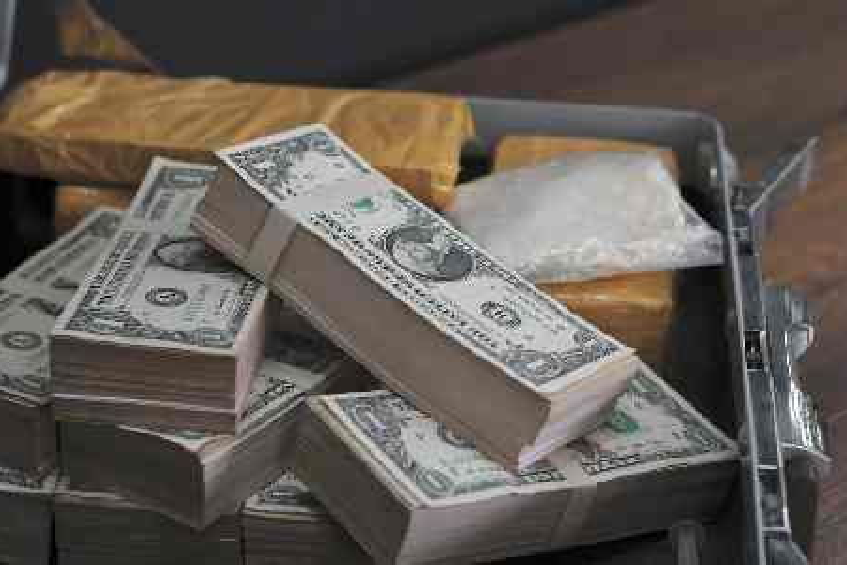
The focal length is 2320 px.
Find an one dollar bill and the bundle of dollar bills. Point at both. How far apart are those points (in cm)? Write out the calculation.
One dollar bill: pixel (424, 258), depth: about 74.8 cm
Bundle of dollar bills: pixel (411, 296), depth: about 72.5 cm
Gap across the image: about 1.3 cm
Depth gap = 74.8 - 72.5 = 2.3 cm
Total distance = sqrt(gap across the image^2 + depth gap^2) = sqrt(1.3^2 + 2.3^2) = 2.6 cm
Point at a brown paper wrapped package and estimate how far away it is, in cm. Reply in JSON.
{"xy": [209, 121], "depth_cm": 86.0}
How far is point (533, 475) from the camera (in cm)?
71.0
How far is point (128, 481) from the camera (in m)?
0.724
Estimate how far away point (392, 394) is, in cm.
72.8
